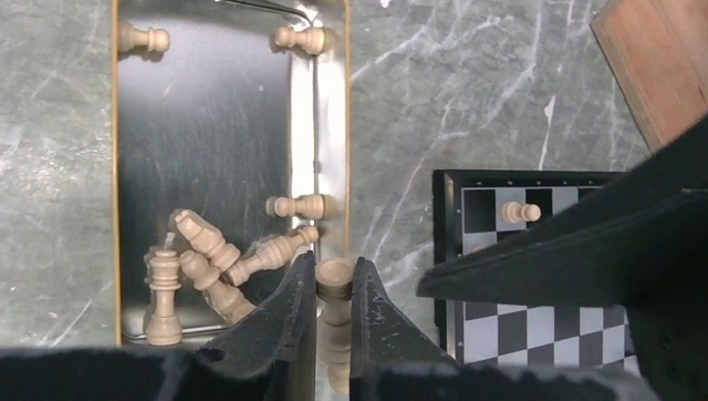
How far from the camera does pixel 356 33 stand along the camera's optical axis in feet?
1.05

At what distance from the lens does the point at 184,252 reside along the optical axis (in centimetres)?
26.4

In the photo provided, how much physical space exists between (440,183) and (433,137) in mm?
35

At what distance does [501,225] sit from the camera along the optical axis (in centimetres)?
36.0

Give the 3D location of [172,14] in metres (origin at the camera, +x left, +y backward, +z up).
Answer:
(0.099, -0.264, 0.101)

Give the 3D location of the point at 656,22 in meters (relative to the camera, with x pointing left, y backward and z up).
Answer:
(-0.295, -0.460, 0.173)

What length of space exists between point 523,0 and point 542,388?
422mm

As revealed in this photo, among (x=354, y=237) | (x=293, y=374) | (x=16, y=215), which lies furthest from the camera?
(x=354, y=237)

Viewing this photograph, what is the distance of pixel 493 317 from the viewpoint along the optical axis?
35.5cm

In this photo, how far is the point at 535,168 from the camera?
1.313 ft

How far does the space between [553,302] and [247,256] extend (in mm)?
174

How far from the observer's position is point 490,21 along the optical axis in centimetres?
37.7

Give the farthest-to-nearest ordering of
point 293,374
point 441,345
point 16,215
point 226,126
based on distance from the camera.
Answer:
1. point 441,345
2. point 226,126
3. point 16,215
4. point 293,374

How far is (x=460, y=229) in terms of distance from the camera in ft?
1.11

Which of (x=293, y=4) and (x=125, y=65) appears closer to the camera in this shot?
(x=125, y=65)

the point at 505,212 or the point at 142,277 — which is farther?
the point at 505,212

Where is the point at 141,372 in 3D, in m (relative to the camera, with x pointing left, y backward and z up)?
(0.015, -0.034, -0.012)

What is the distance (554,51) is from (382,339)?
1.311 ft

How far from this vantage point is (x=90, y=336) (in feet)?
0.81

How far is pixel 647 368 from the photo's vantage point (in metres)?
0.16

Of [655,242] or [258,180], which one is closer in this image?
[655,242]

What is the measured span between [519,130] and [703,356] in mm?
279

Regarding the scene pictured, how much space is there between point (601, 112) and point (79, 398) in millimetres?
488
